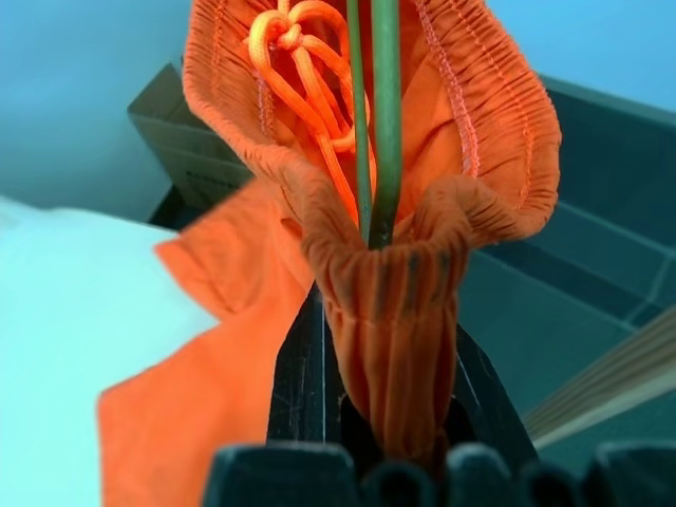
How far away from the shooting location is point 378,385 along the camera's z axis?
6.1 cm

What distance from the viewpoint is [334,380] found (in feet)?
0.21

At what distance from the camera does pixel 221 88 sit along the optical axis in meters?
0.12

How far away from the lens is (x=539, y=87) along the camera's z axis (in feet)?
0.38

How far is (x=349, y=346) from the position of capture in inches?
2.42

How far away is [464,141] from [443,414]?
90mm

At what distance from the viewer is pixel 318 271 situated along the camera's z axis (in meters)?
0.06

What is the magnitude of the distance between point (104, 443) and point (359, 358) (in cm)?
29.2

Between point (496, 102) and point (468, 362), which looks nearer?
point (468, 362)

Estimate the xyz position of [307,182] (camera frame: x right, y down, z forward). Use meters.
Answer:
(-0.004, -0.012, 0.068)

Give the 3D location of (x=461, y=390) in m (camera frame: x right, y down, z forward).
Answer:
(0.020, 0.021, 0.065)

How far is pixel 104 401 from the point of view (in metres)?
0.29

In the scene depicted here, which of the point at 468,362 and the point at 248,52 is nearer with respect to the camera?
the point at 468,362

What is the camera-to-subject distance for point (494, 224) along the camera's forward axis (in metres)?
0.07

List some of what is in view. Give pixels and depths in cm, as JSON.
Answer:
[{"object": "orange drawstring", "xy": [307, 75], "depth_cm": 12.9}]

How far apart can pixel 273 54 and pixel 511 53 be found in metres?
0.07

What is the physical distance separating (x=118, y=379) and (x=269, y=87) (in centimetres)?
27.5

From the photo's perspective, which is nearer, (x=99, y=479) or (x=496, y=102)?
(x=496, y=102)
